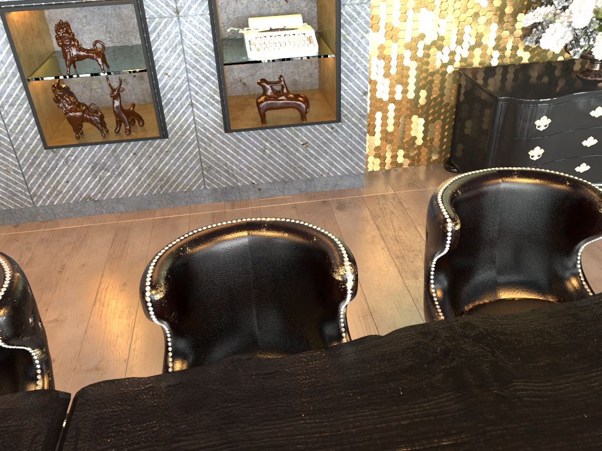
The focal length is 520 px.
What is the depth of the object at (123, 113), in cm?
323.1
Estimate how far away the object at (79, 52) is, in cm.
294.5
